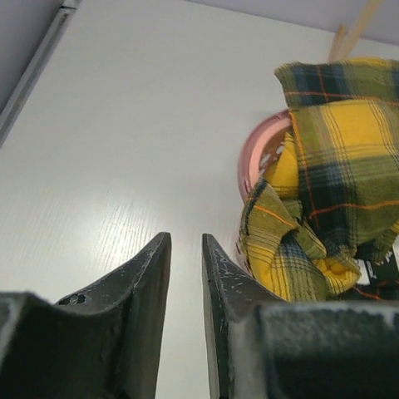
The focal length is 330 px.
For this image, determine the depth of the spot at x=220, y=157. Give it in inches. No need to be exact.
Maybe 18 inches.
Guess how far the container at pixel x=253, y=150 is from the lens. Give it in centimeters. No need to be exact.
The camera is 25 centimeters from the container at pixel x=253, y=150.
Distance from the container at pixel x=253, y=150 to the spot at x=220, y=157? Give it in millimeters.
Somewhere around 203 millimeters.
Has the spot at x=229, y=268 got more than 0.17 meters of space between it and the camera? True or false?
false
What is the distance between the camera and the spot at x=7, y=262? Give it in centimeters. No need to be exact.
Roughly 36 centimeters.
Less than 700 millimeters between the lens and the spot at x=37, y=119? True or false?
true
